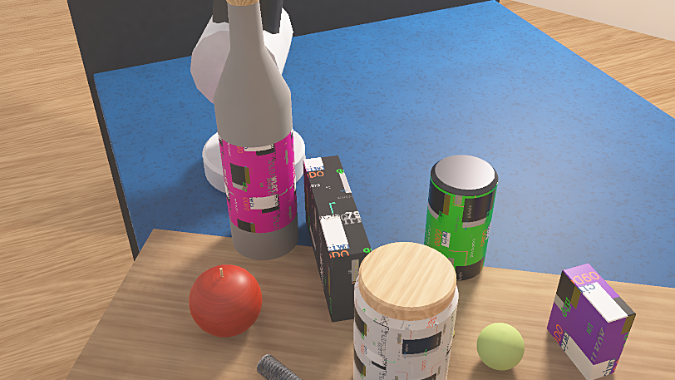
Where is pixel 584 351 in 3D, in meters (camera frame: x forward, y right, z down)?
(0.626, 0.223, 0.145)

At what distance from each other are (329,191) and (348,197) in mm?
22

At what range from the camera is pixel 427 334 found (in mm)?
532

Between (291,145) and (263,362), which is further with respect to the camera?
(291,145)

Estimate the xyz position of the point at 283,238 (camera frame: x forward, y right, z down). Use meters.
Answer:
(0.753, -0.059, 0.053)

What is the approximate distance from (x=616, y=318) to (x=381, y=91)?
0.563m

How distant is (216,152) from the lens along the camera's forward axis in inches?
34.19

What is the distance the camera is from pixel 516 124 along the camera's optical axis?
0.980 metres

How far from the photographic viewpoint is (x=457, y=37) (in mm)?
1203

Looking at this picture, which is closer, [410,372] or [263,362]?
[410,372]

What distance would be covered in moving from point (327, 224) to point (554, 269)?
259 mm

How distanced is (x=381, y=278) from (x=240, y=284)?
0.544ft

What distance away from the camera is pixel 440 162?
0.696 meters

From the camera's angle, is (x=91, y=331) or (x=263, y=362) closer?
(x=263, y=362)

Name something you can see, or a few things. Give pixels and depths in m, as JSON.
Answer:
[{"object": "box", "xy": [334, 233], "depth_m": 0.662}, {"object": "ball", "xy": [500, 346], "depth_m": 0.617}, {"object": "bottle", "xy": [255, 136], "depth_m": 0.663}]

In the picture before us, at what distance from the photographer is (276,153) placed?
2.244ft

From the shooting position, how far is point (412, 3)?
1.267 metres

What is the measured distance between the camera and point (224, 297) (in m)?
0.637
